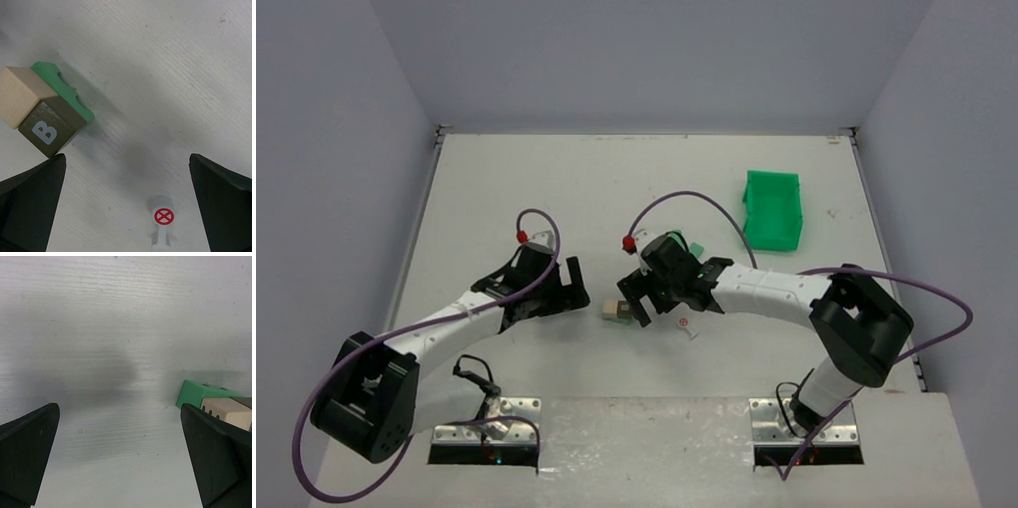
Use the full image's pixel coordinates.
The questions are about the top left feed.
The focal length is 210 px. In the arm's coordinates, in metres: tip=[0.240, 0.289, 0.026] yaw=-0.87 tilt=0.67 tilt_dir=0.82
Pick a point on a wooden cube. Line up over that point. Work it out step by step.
Wooden cube: at (13, 94)
Where the gripper would land: (133, 139)
Offset right in the picture ≈ -0.071 m
Offset up in the picture ≈ 0.043 m
Picture right, in the arm's axes = (cos(yaw), sin(yaw)) = (cos(-0.87), sin(-0.87)) = (0.645, -0.764)
Picture up, in the arm's axes = (-sin(yaw), cos(yaw)) = (0.764, 0.645)
Move = offset right * picture right + offset up * picture up = -0.071 * (0.645, -0.764) + 0.043 * (0.764, 0.645) = (-0.013, 0.082) m
Goal = tip + move = (0.240, 0.289) + (-0.013, 0.082) = (0.227, 0.371) m
Distance to move = sqrt((-0.013)^2 + 0.082^2) = 0.083 m
Lined up before moving (within 0.02 m)? 0.083 >= 0.02, so no
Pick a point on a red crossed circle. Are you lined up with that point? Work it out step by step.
Red crossed circle: at (161, 218)
Where the gripper would land: (133, 139)
Offset right in the picture ≈ 0.028 m
Offset up in the picture ≈ -0.071 m
Picture right, in the arm's axes = (cos(yaw), sin(yaw)) = (cos(-0.87), sin(-0.87)) = (0.645, -0.764)
Picture up, in the arm's axes = (-sin(yaw), cos(yaw)) = (0.764, 0.645)
Move = offset right * picture right + offset up * picture up = 0.028 * (0.645, -0.764) + (-0.071) * (0.764, 0.645) = (-0.036, -0.067) m
Goal = tip + move = (0.240, 0.289) + (-0.036, -0.067) = (0.204, 0.222) m
Distance to move = sqrt((-0.036)^2 + (-0.067)^2) = 0.076 m
Lined up (within 0.02 m)? 0.076 >= 0.02, so no
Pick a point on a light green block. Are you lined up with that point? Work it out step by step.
Light green block: at (66, 91)
Where the gripper would land: (133, 139)
Offset right in the picture ≈ -0.053 m
Offset up in the picture ≈ 0.043 m
Picture right, in the arm's axes = (cos(yaw), sin(yaw)) = (cos(-0.87), sin(-0.87)) = (0.645, -0.764)
Picture up, in the arm's axes = (-sin(yaw), cos(yaw)) = (0.764, 0.645)
Move = offset right * picture right + offset up * picture up = -0.053 * (0.645, -0.764) + 0.043 * (0.764, 0.645) = (-0.001, 0.068) m
Goal = tip + move = (0.240, 0.289) + (-0.001, 0.068) = (0.239, 0.357) m
Distance to move = sqrt((-0.001)^2 + 0.068^2) = 0.068 m
Lined up (within 0.02 m)? 0.068 >= 0.02, so no
